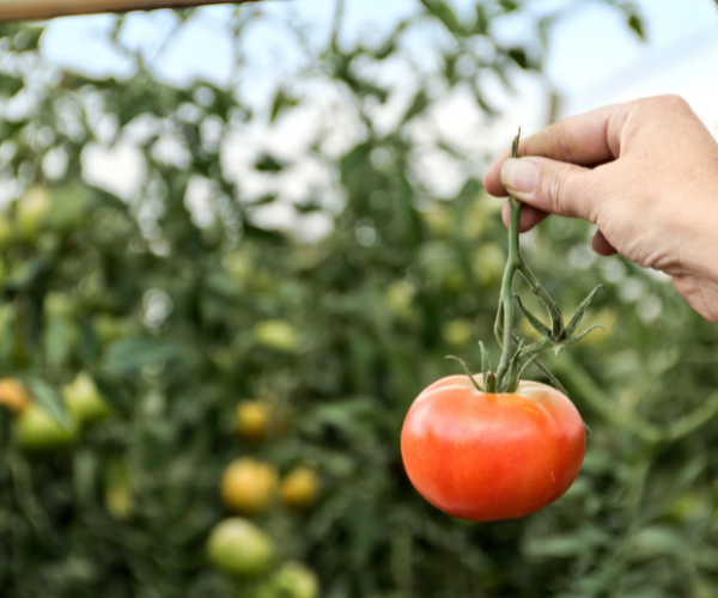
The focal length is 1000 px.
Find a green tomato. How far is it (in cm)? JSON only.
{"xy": [239, 548], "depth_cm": 92.3}
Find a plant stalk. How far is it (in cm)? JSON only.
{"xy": [509, 282], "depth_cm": 44.0}
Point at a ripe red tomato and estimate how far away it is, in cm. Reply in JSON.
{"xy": [492, 447], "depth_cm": 44.8}
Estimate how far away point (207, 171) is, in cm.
84.7
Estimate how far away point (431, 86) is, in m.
0.879
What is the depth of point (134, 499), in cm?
97.6
